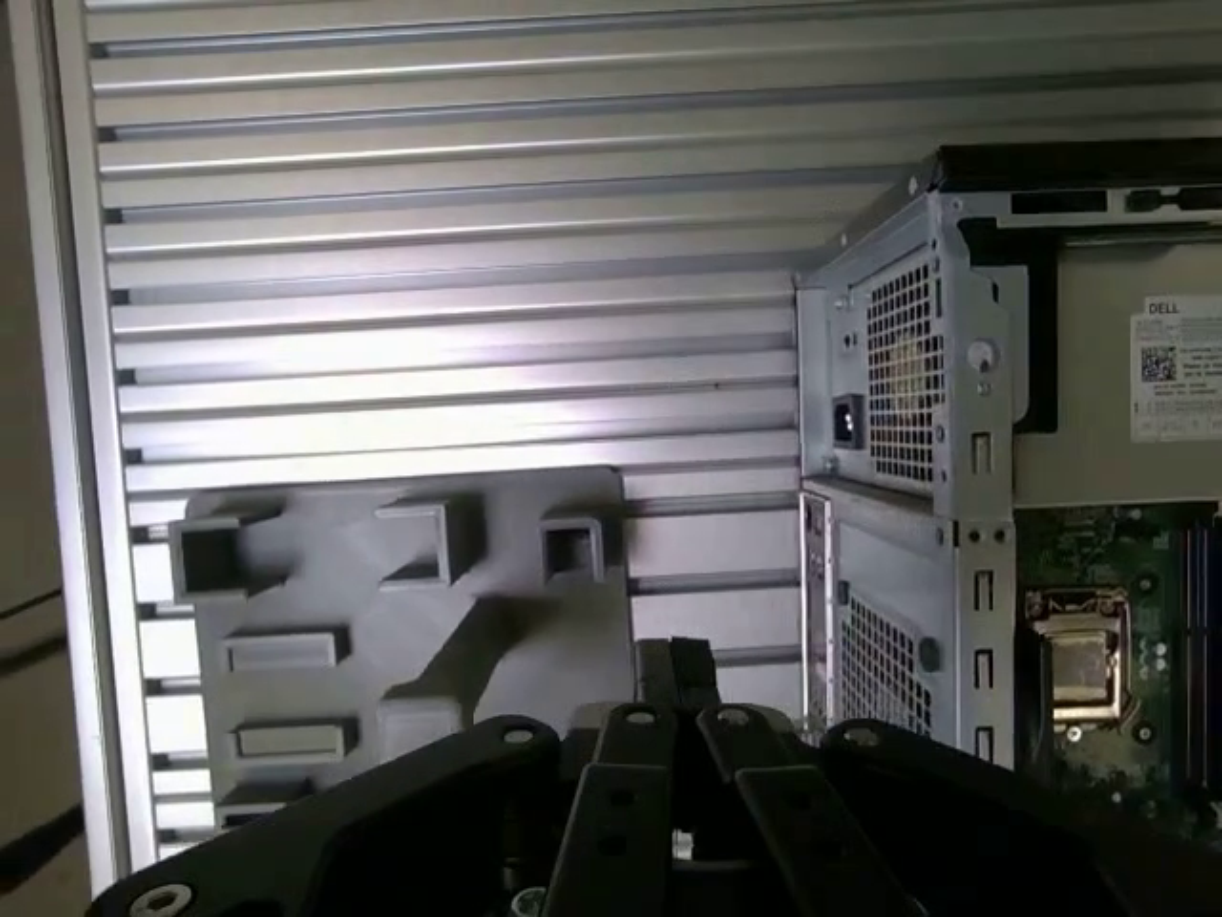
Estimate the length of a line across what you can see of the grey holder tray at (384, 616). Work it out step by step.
Real size ≈ 21.6 cm
Edges: (201, 660), (629, 624)
Apparent size = √((629 − 201)² + (660 − 624)²) = 430 px
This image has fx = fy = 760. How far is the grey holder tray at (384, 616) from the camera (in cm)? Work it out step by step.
Depth = focal length × real size / apparent size = 760 × 21.6 / 430 = 38.2 cm
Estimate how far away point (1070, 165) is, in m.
0.204
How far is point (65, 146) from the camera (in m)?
0.374
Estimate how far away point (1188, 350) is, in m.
0.219
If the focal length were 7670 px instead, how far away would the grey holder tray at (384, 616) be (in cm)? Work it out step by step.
Depth = focal length × real size / apparent size = 7670 × 21.6 / 430 = 385.3 cm
